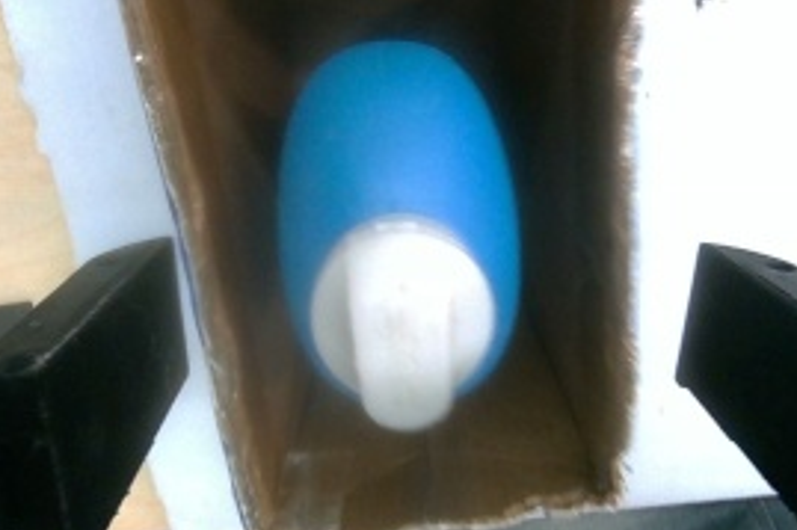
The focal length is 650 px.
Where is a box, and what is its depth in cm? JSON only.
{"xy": [185, 122], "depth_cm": 13.7}
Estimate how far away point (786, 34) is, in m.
0.273
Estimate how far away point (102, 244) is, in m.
0.319
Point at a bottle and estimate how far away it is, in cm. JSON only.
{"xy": [401, 179], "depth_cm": 12.5}
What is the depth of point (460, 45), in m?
0.276
